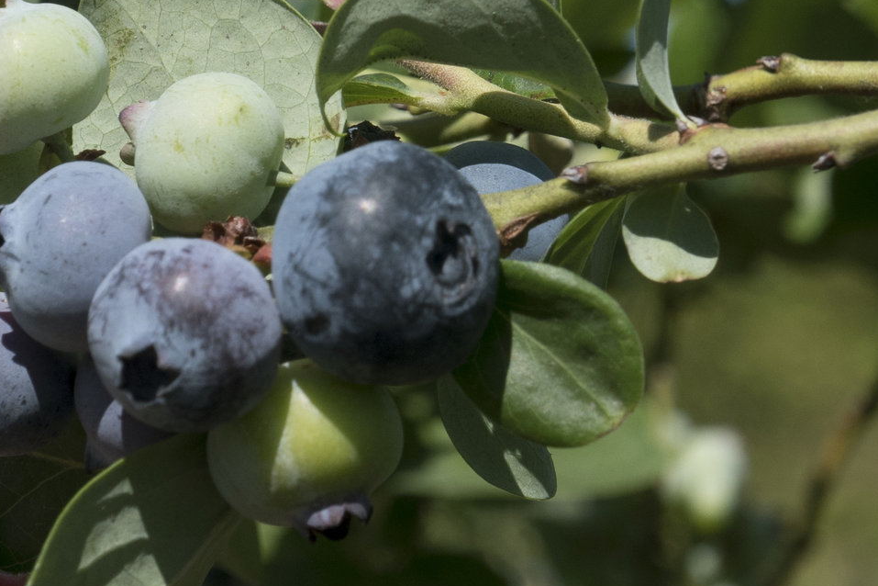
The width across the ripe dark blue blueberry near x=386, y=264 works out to 2 cm.
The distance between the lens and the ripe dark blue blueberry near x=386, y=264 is 14 cm.
